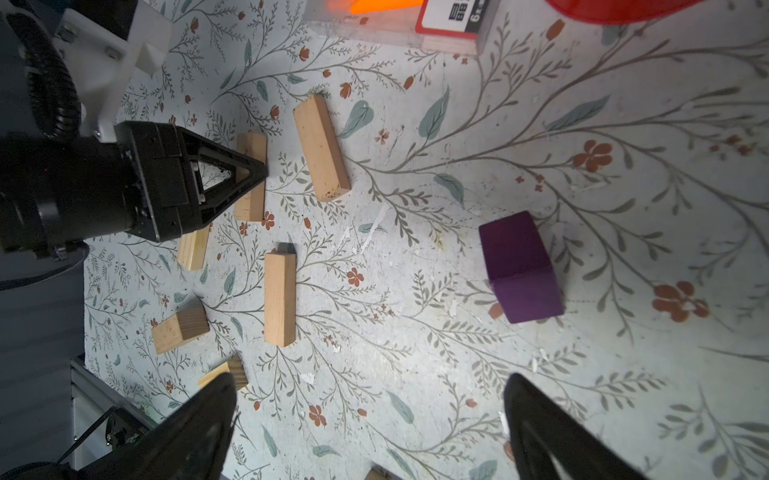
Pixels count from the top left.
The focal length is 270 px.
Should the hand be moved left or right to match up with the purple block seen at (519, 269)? right
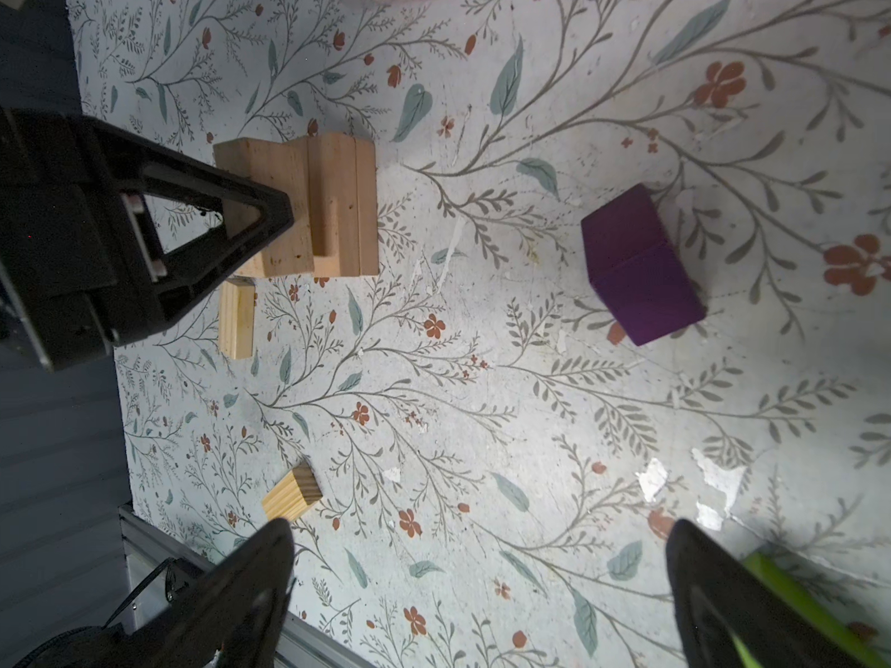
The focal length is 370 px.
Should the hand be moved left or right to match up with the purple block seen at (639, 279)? right
